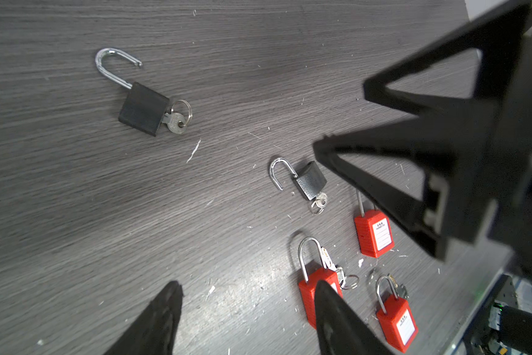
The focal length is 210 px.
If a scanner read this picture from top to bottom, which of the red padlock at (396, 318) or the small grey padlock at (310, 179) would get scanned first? the small grey padlock
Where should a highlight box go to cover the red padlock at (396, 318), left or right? right
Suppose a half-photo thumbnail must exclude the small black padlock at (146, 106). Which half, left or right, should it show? right
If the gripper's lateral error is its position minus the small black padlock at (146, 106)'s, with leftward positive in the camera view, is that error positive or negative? negative
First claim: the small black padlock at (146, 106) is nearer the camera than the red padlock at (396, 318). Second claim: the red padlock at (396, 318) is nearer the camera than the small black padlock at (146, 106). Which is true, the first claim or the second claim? the first claim
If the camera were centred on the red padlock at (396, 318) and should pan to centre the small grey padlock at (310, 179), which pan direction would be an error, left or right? right
